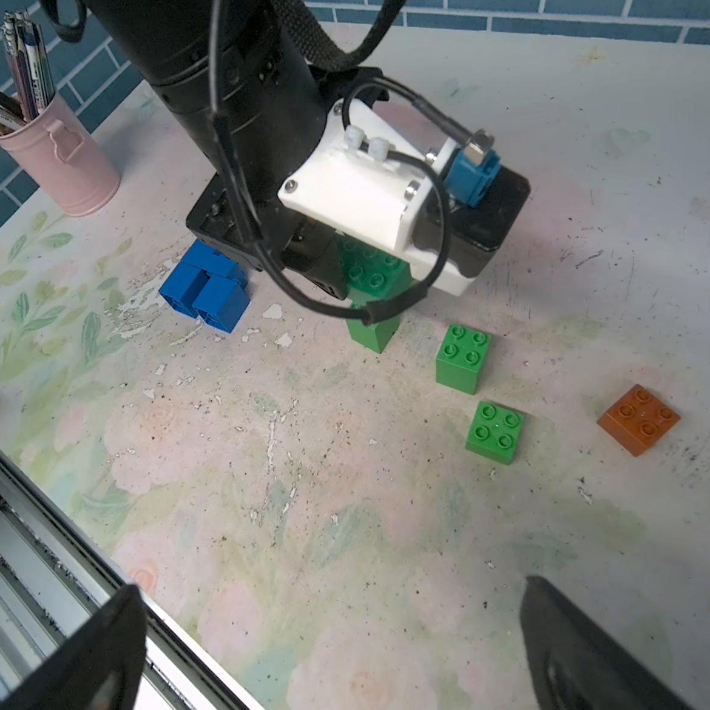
If the image were mirrored left-to-right, which side would the green square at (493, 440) be on relative to the orange square brick at (638, 420), left or right?
1. left
2. right
2
Viewing the camera frame correctly, on which side of the gripper is the green square, left or right?
1. right
2. left
1
Which direction, left or right, would the orange square brick at (638, 420) travel in this view if relocated farther from the gripper on the same side?
1. left
2. right
2
